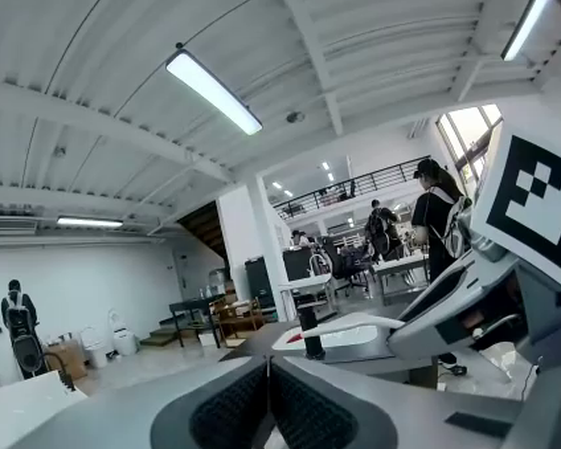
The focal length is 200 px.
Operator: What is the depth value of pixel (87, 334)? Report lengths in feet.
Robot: 8.1
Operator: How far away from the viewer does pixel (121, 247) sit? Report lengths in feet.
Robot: 13.1
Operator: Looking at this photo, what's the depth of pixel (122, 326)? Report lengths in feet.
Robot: 10.7
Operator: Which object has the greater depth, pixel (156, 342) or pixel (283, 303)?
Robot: pixel (156, 342)
